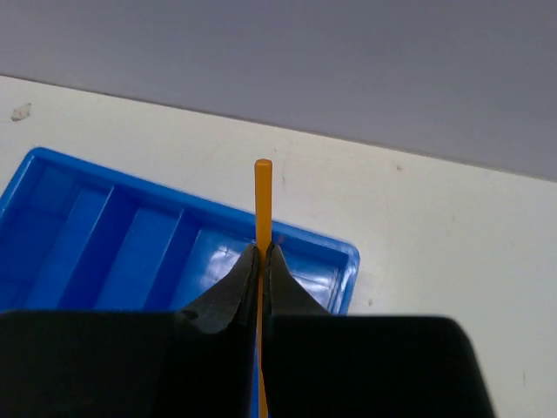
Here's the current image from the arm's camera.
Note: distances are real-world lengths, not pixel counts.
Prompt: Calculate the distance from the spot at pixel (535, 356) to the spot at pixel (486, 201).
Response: 0.159 m

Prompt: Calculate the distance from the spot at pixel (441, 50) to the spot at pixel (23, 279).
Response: 0.465 m

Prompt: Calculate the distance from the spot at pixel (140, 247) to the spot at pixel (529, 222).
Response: 0.427 m

